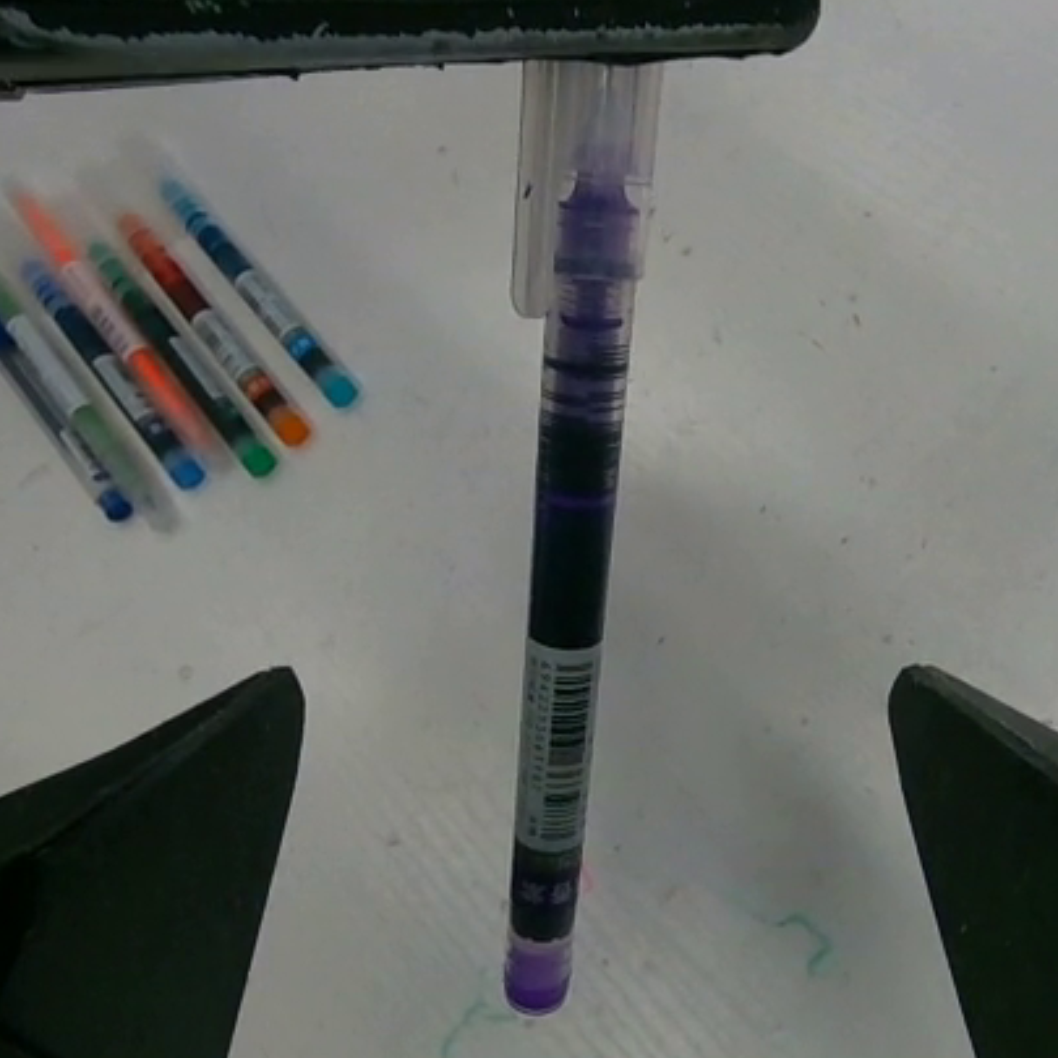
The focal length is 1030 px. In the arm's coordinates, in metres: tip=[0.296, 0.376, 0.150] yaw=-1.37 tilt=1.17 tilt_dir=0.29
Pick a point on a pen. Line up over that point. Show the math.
Pen: pixel (50, 395)
Going straight down, the gripper lands at: (593, 651)
Error right in the image ≈ -0.216 m
Error up in the image ≈ 0.115 m
Image right, in the arm's axes = (cos(yaw), sin(yaw)) = (cos(-1.37), sin(-1.37)) = (0.199, -0.980)
Image up, in the arm's axes = (-sin(yaw), cos(yaw)) = (0.980, 0.199)
Move = error right × image right + error up × image up = -0.216 × (0.199, -0.980) + 0.115 × (0.980, 0.199) = (0.070, 0.235) m
Target = tip + move = (0.296, 0.376) + (0.070, 0.235) = (0.366, 0.611) m
Length of the move = √(0.070² + 0.235²) = 0.245 m
Lined up to begin with (within 0.02 m)? 0.245 ≥ 0.02, so no
